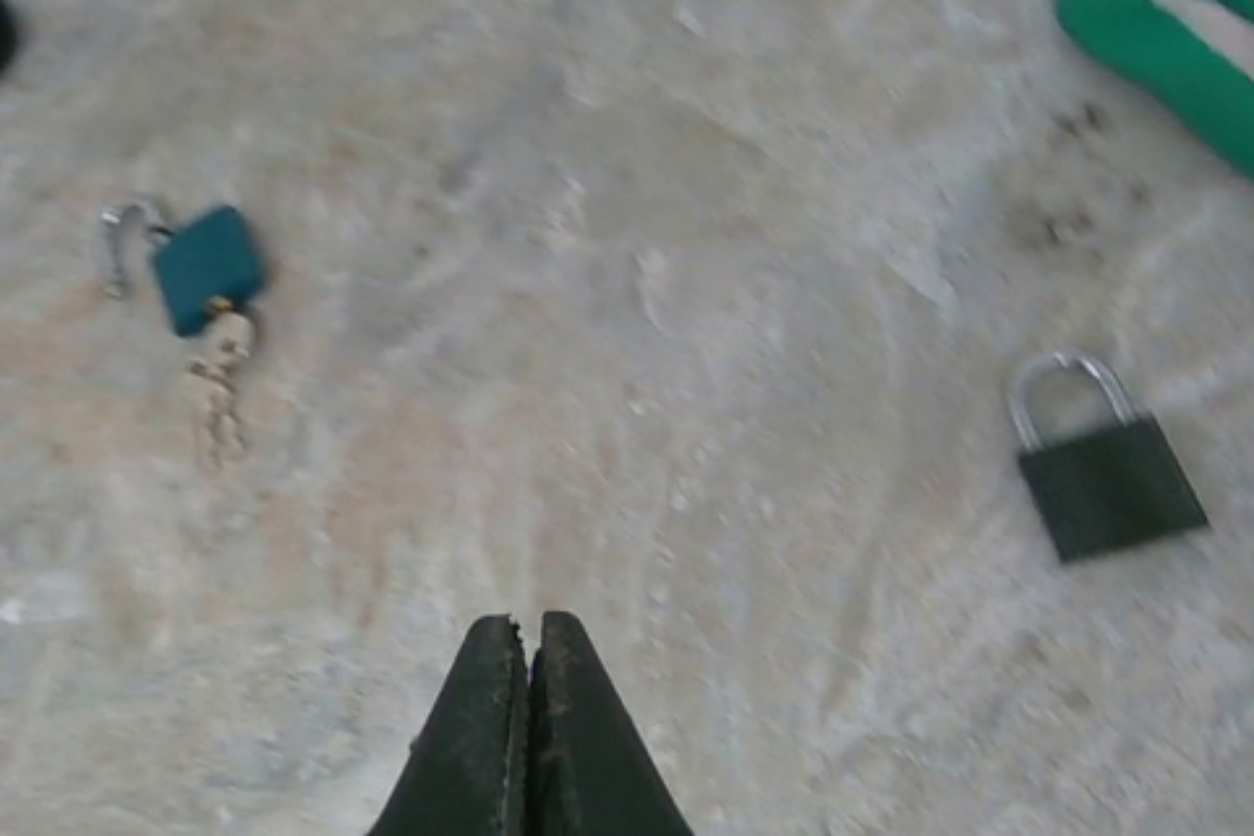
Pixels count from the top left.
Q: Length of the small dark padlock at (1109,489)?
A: 2.0 inches
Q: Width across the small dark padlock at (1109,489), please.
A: 1.3 inches
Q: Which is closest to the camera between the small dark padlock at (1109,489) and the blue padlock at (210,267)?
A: The small dark padlock
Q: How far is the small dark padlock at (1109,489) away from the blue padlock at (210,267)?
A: 10.8 inches
